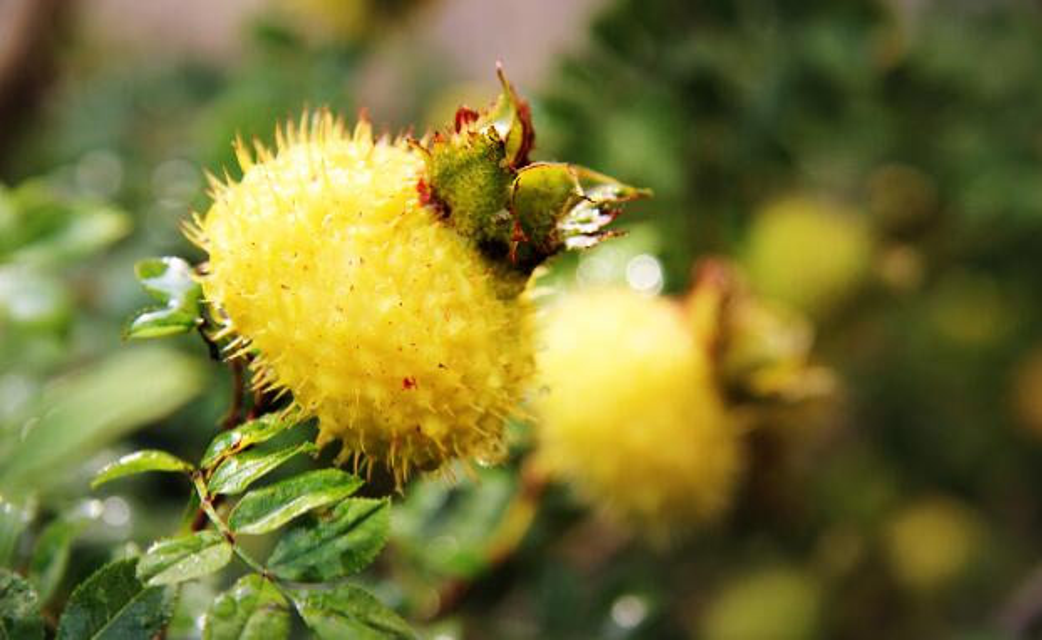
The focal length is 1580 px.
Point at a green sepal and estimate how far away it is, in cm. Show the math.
Pixel: (563, 210)
Edge pixels: (511, 238), (645, 190)
Size in pixels = √((645 − 511)² + (238 − 190)²) = 142 px
Real size ≈ 1.3 cm
Depth = focal length × real size / size in pixels = 1580 × 1.3 / 142 = 14.5 cm
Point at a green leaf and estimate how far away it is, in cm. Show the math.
Pixel: (290, 500)
Edge pixels: (228, 523), (357, 478)
Size in pixels = √((357 − 228)² + (523 − 478)²) = 137 px
Real size ≈ 1.2 cm
Depth = focal length × real size / size in pixels = 1580 × 1.2 / 137 = 13.8 cm
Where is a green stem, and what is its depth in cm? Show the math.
Pixel: (223, 525)
Edge pixels: (191, 476), (263, 577)
Size in pixels = √((263 − 191)² + (577 − 476)²) = 124 px
Real size ≈ 1.1 cm
Depth = focal length × real size / size in pixels = 1580 × 1.1 / 124 = 14.0 cm
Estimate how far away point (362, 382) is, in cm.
14.2
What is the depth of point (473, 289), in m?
0.14
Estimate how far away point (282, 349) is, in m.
0.14
